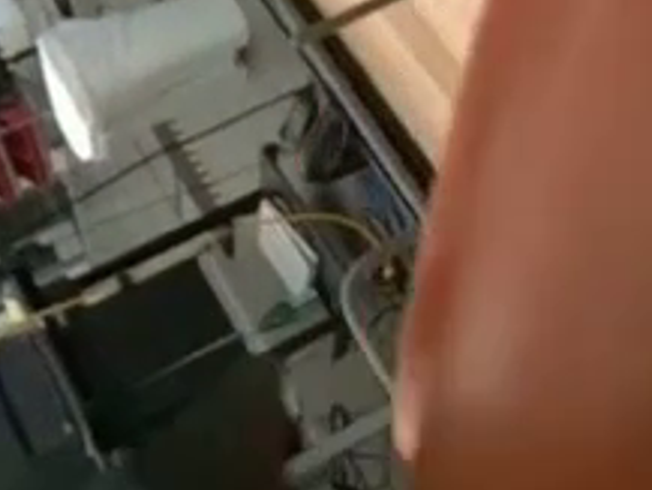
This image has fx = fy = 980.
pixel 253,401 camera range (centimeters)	9.0
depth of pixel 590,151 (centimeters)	7.4
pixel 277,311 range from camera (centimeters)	327.3
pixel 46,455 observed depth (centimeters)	273.3
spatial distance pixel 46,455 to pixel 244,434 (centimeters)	282.1
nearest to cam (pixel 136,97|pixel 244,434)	pixel 244,434
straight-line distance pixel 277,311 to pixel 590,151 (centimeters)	321.3
